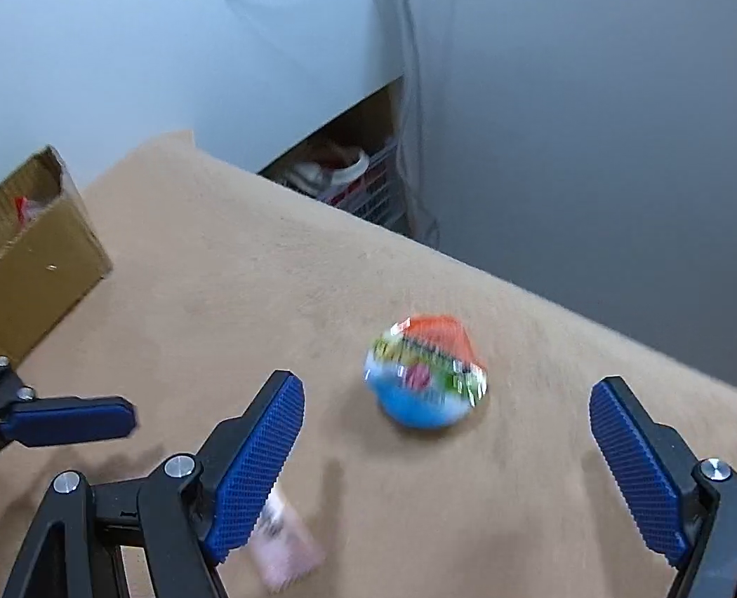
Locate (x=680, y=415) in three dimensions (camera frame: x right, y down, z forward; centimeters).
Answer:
(11.4, 4.7, 12.7)

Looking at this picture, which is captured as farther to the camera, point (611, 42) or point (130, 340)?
point (611, 42)

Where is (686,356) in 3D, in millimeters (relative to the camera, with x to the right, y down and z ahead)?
(547, 114, 601)

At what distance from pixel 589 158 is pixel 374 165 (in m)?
0.383

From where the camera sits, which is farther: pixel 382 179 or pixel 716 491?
pixel 382 179

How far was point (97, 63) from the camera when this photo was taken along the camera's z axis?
0.315m

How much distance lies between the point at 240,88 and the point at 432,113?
339mm

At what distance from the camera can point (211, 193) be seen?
276 millimetres

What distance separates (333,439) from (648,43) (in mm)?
507

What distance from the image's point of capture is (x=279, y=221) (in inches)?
9.49

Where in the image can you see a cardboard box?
[30,270]

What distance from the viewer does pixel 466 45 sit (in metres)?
0.527

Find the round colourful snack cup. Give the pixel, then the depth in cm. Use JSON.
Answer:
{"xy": [425, 383], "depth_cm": 14.6}

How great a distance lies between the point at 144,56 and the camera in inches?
13.80

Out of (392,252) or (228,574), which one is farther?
(392,252)

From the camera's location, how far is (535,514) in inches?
4.85

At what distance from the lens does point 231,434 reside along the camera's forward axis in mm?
91

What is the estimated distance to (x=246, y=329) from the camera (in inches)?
7.81

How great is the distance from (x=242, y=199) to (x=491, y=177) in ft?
1.687
